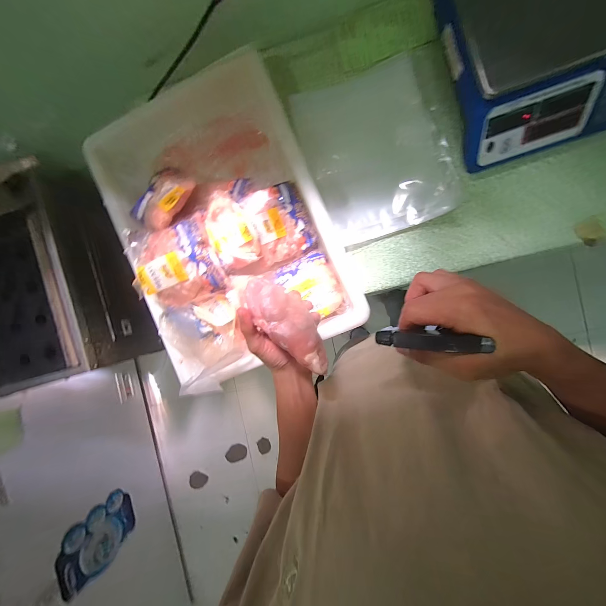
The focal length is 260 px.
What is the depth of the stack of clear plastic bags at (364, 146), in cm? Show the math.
Edges: (360, 72), (417, 224)
Physical span ≈ 34.1 cm
Span in pixels = √((417 - 360)² + (224 - 72)²) = 162 px
Distance from the camera = focal length × physical span / span in pixels = 260 × 34.1 / 162 = 54.7 cm
